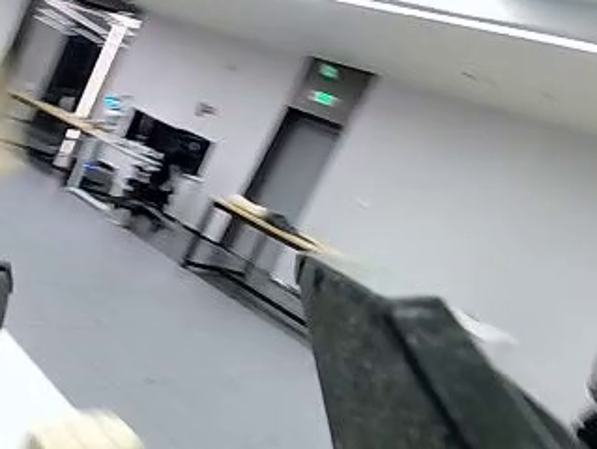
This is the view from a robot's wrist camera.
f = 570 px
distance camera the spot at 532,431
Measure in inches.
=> 2.5
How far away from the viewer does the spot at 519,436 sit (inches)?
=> 2.5
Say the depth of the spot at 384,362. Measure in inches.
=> 2.9
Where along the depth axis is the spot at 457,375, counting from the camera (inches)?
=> 2.7
